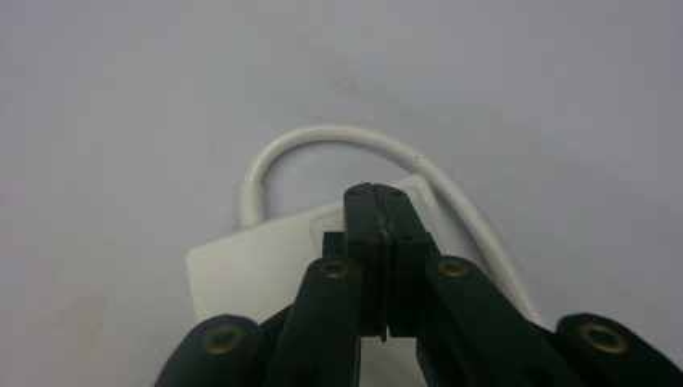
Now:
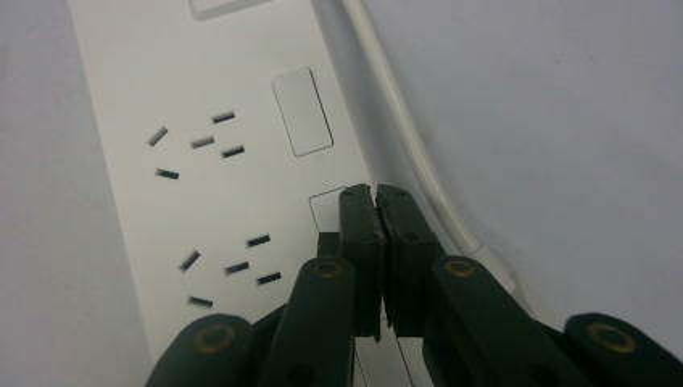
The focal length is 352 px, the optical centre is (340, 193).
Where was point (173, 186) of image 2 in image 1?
out of view
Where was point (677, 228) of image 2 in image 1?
out of view
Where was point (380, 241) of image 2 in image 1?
on the gripper
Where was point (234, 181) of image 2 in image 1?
out of view
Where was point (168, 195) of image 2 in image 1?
out of view
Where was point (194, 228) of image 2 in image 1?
out of view
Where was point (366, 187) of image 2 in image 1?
on the gripper
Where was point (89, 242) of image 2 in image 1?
out of view
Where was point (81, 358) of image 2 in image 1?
out of view
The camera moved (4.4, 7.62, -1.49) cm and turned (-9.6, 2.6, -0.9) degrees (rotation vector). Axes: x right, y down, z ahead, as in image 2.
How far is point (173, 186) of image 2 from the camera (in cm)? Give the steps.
In image 1: out of view, so can't triangulate
Estimated depth: about 11.7 cm
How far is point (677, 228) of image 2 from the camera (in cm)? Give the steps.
In image 1: out of view, so can't triangulate
Estimated depth: about 13.5 cm
